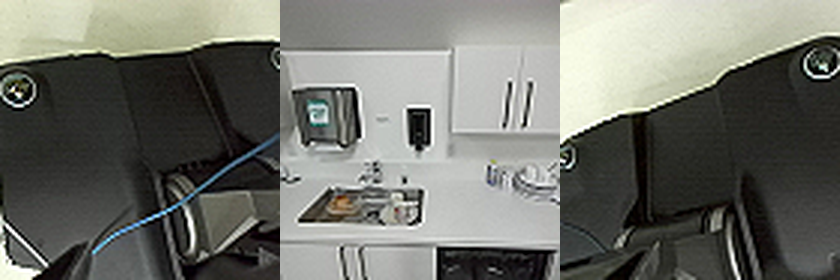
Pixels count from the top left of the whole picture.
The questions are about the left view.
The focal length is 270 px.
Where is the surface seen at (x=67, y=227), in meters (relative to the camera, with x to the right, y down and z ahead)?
(-0.107, 0.128, 0.391)

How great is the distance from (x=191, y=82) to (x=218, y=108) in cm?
8.0

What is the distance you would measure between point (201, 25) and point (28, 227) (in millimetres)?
814

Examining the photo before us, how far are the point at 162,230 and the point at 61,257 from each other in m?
0.290

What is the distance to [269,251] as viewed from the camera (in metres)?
0.295

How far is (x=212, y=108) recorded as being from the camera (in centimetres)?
53.9

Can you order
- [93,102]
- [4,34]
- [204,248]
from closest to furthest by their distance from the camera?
[204,248] < [93,102] < [4,34]

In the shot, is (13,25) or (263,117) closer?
(263,117)

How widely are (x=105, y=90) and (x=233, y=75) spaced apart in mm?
264

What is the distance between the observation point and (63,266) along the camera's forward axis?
102 mm

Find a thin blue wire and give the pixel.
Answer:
[239, 162]

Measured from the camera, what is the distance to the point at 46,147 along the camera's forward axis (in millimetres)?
413

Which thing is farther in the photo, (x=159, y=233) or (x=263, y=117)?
(x=263, y=117)

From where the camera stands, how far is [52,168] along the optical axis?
16.03 inches

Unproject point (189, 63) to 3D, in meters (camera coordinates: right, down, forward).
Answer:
(0.103, -0.160, 0.574)

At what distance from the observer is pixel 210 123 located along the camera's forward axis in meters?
0.532

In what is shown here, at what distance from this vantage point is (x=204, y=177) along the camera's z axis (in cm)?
37.5

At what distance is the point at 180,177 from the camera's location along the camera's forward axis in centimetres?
37.9
